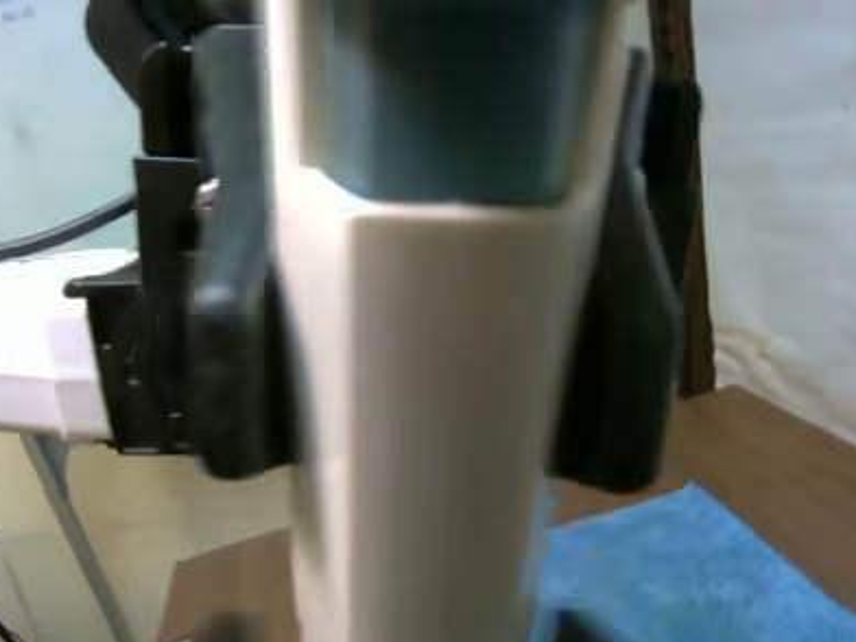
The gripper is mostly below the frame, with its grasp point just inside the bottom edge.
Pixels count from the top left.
Question: how far is the hand from the pipette at column 415, row 437 at the finger tips
Answer in cm.
Answer: 4.7 cm

